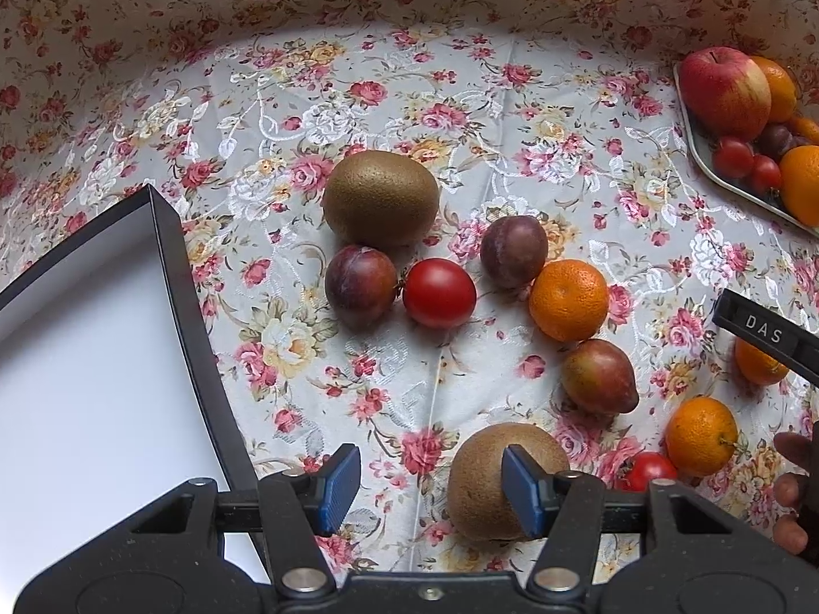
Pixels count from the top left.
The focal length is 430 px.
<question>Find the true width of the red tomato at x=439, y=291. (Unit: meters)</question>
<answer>0.033 meters</answer>
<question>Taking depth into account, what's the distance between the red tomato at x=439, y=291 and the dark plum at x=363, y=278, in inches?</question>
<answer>1.3 inches</answer>
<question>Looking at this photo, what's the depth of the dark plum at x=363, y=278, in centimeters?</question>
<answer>18.3 centimeters</answer>
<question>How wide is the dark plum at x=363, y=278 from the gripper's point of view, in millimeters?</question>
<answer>33 millimeters</answer>
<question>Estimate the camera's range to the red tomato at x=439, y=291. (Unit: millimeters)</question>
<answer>188 millimeters</answer>
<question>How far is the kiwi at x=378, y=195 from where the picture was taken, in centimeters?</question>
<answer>18.0 centimeters</answer>
